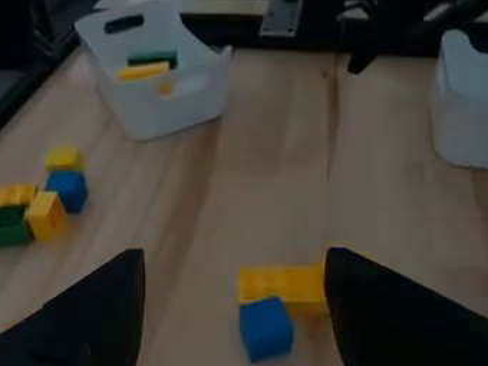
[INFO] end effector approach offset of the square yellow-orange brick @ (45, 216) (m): 0.278
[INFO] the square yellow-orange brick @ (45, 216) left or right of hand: left
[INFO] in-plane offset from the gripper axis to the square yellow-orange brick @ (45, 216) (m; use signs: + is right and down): (-0.144, 0.102)
